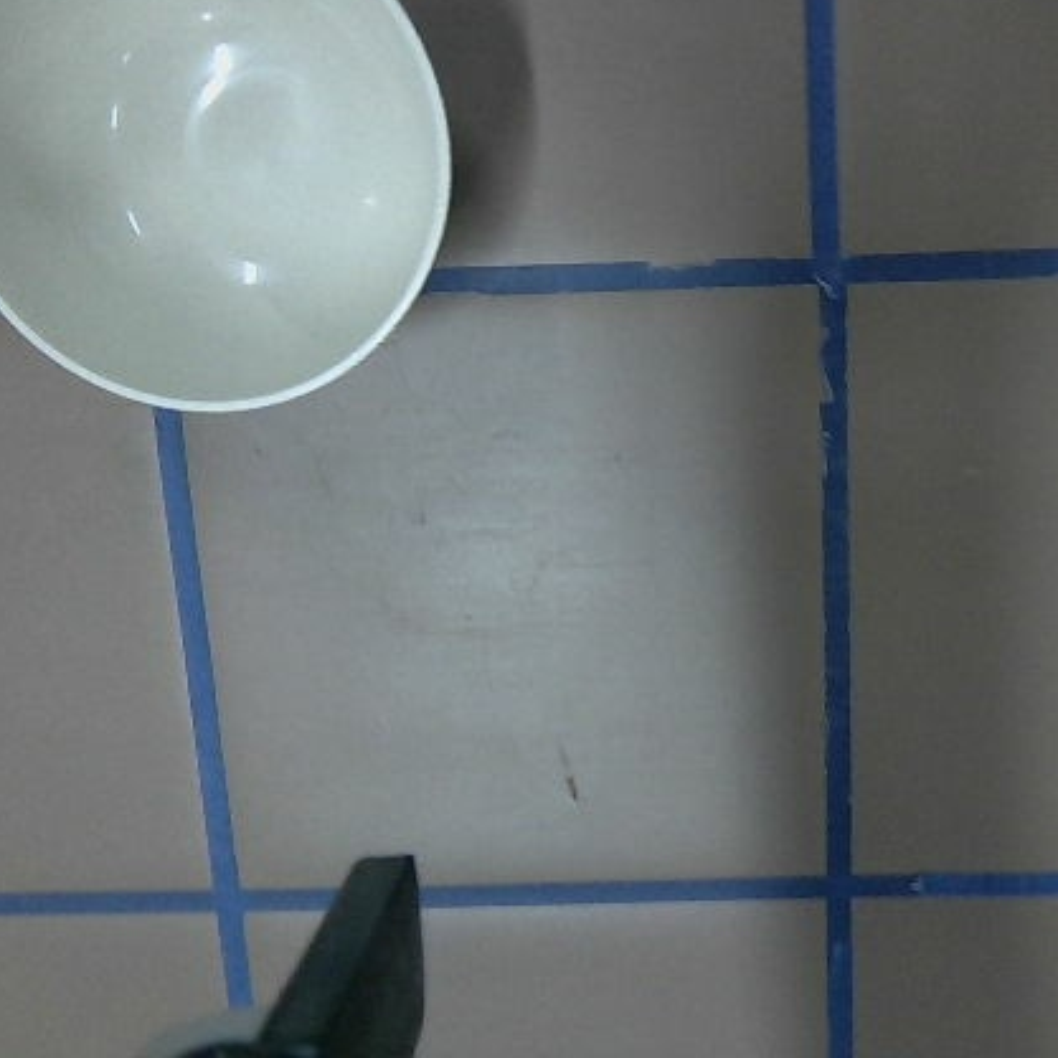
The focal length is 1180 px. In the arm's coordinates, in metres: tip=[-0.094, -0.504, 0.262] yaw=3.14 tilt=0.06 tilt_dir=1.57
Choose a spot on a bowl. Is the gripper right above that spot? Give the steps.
Bowl: at (186, 112)
Where the gripper would land: (720, 479)
Error right in the picture ~ -0.182 m
Error up in the picture ~ 0.133 m
Picture right, in the arm's axes = (cos(yaw), sin(yaw)) = (cos(3.14), sin(3.14)) = (-1.000, 0.002)
Picture up, in the arm's axes = (-sin(yaw), cos(yaw)) = (-0.002, -1.000)
Move = error right * picture right + error up * picture up = -0.182 * (-1.000, 0.002) + 0.133 * (-0.002, -1.000) = (0.182, -0.133) m
New position = tip + move = (-0.094, -0.504) + (0.182, -0.133) = (0.088, -0.637) m
Length of the move = sqrt(0.182**2 + (-0.133)**2) = 0.225 m
Lined up (within 0.02 m)? 0.225 >= 0.02, so no
